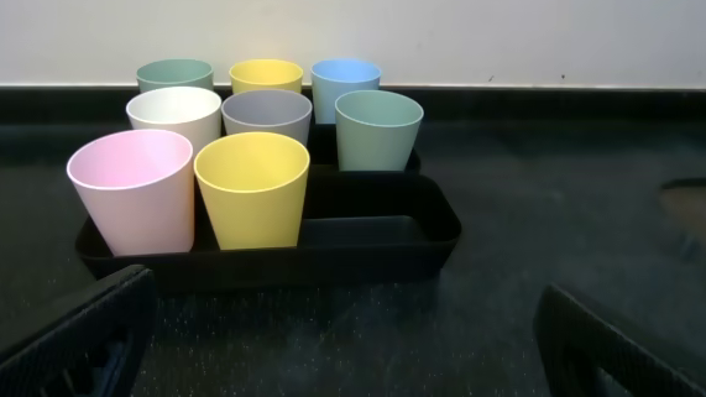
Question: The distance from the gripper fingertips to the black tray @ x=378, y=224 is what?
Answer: 24.9 centimetres.

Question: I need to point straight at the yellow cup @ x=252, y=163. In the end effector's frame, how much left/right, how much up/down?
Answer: 6.6 centimetres to the left, 5.1 centimetres down.

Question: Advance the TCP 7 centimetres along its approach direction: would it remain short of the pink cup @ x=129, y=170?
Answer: Yes.

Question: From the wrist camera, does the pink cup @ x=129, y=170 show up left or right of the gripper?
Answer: Left.

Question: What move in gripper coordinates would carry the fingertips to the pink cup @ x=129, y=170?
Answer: 15.2 centimetres to the left, 4.9 centimetres down, 17.6 centimetres forward.

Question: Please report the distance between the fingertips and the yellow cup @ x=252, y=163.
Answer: 21.2 centimetres.

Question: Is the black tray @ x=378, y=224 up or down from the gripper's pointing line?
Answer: Down.

